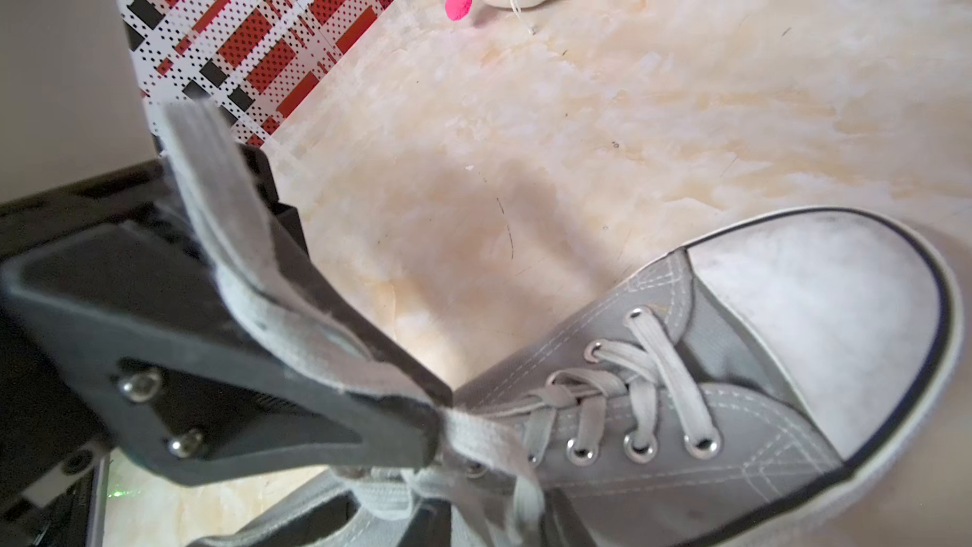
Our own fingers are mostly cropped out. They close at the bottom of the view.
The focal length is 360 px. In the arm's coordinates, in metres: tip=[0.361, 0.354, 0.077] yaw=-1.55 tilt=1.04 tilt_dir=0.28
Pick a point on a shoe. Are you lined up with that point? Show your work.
Shoe: at (694, 477)
Where the gripper would land if it went straight down: (554, 527)
Gap right in the picture ≈ 0.052 m
Gap up in the picture ≈ 0.010 m
Picture right, in the arm's axes = (cos(yaw), sin(yaw)) = (cos(-1.55), sin(-1.55)) = (0.021, -1.000)
Picture up, in the arm's axes = (-sin(yaw), cos(yaw)) = (1.000, 0.021)
Move = gap right × picture right + gap up × picture up = 0.052 × (0.021, -1.000) + 0.010 × (1.000, 0.021) = (0.011, -0.052) m
Goal = tip + move = (0.361, 0.354) + (0.011, -0.052) = (0.372, 0.302) m
Distance to move = √(0.011² + (-0.052)²) = 0.053 m
Lined up (within 0.02 m)? 0.053 ≥ 0.02, so no
